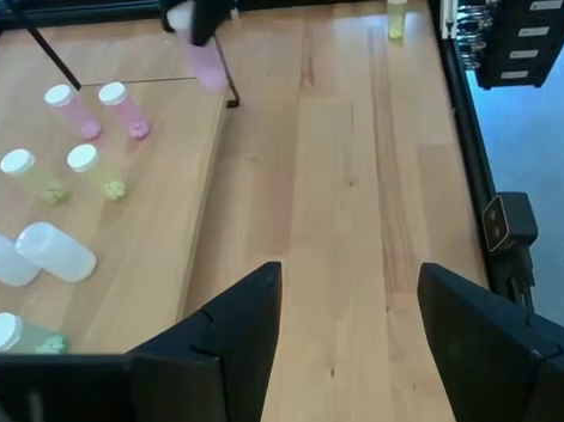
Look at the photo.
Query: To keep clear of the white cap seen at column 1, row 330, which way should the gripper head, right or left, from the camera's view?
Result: Right
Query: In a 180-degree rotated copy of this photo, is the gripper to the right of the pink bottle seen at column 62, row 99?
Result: No
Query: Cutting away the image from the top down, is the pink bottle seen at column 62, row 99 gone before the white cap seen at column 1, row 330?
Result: Yes
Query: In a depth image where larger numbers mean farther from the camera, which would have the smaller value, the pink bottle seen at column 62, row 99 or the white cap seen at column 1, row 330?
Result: The white cap
